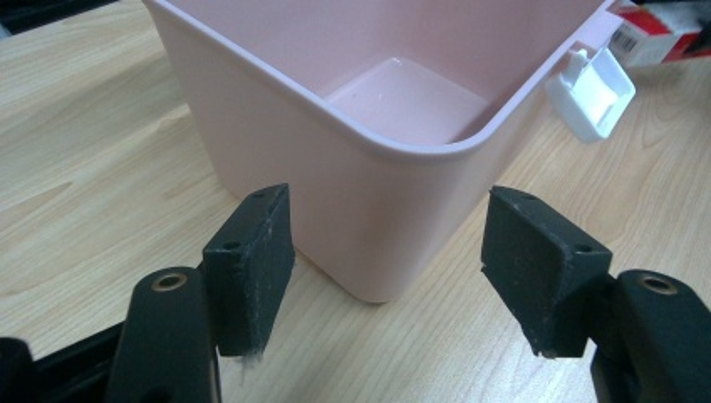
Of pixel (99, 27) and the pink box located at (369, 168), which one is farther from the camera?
That's pixel (99, 27).

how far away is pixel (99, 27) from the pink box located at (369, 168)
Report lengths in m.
0.367 metres

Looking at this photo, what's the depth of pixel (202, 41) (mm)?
It's 130 millimetres away.

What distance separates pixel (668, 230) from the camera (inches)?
Close to 9.4 inches.

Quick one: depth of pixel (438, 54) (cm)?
Approximately 31.6 centimetres.

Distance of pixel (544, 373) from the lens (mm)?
Looks like 183 millimetres.

